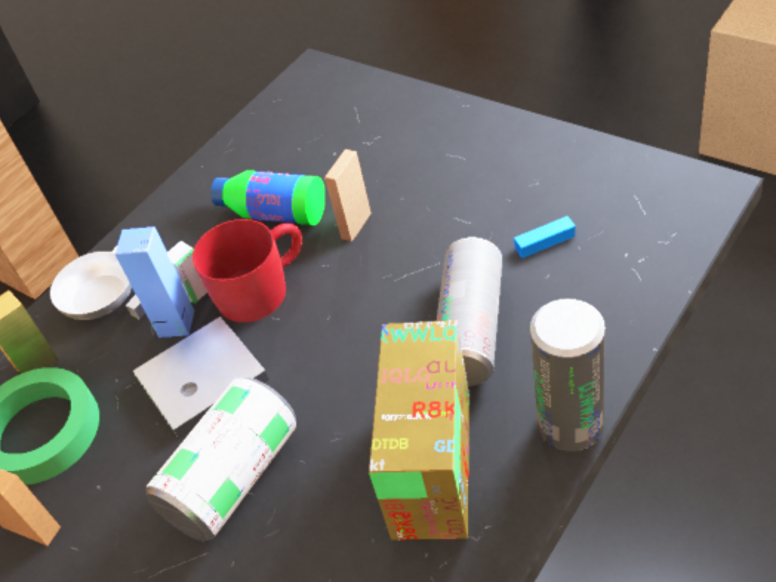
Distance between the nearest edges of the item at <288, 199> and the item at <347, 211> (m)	0.032
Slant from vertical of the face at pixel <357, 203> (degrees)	0
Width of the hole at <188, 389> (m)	0.016
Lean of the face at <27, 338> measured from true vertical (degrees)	0
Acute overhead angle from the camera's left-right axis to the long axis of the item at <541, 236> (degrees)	22
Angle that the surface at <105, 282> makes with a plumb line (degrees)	88
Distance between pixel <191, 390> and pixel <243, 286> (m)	0.104
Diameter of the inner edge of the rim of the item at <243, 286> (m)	0.076
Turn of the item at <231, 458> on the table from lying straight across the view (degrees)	58
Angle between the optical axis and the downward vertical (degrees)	42
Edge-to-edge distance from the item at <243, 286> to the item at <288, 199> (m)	0.033
